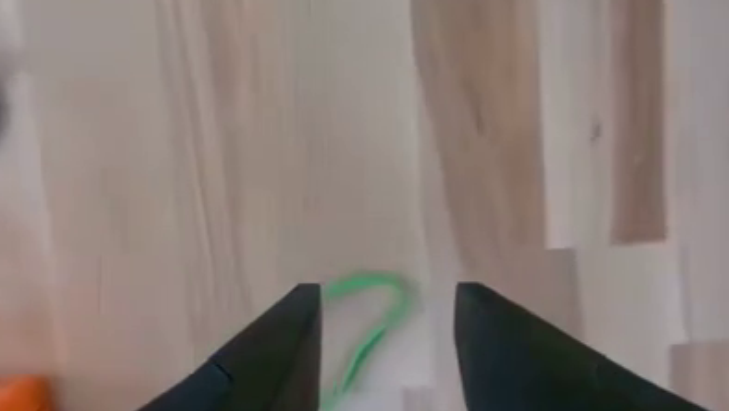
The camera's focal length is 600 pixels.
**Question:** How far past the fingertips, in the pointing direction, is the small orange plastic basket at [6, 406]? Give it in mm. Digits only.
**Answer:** 61

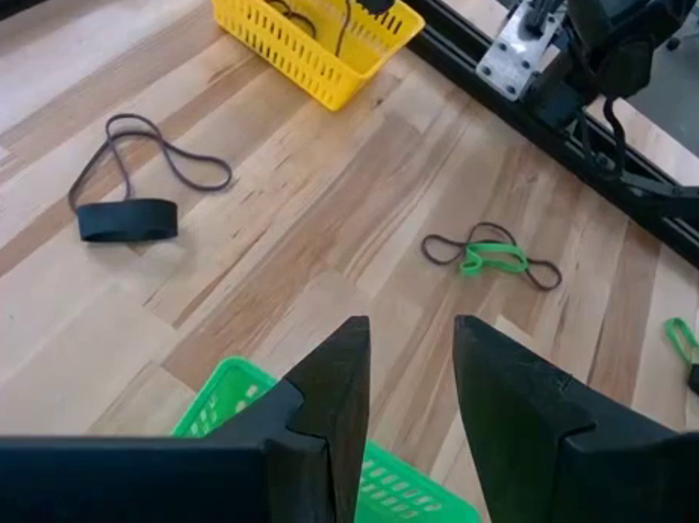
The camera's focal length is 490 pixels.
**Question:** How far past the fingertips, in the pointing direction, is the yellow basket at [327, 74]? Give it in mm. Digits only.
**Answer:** 304

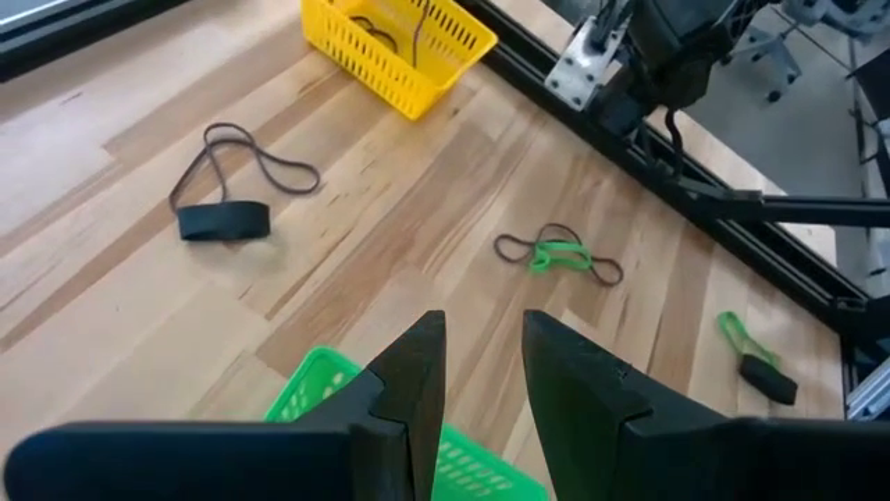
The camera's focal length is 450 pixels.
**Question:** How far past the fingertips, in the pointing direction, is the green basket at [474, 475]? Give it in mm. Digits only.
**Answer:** 103

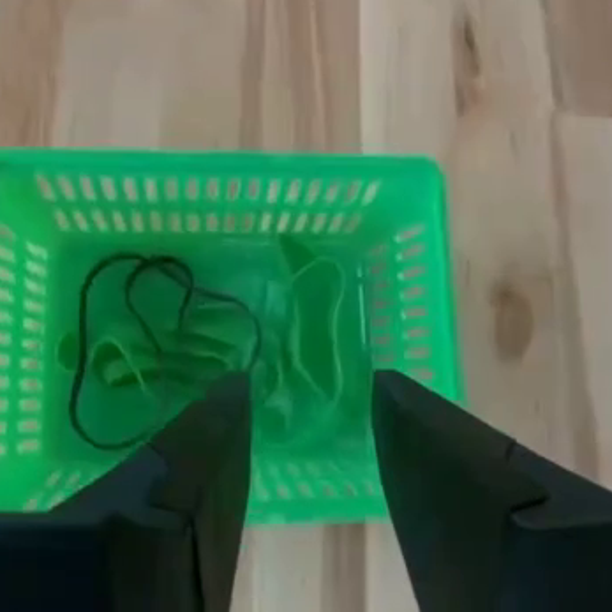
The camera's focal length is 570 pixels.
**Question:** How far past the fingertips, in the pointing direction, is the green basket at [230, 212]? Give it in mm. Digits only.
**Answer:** 113

